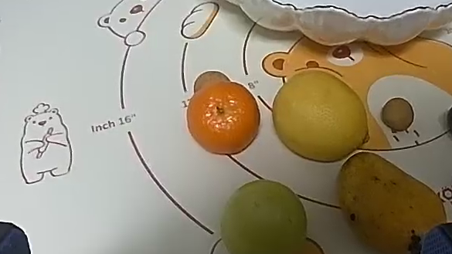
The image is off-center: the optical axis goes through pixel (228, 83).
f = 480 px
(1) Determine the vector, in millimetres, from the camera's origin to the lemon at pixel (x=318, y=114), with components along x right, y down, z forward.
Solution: (56, 14, 279)
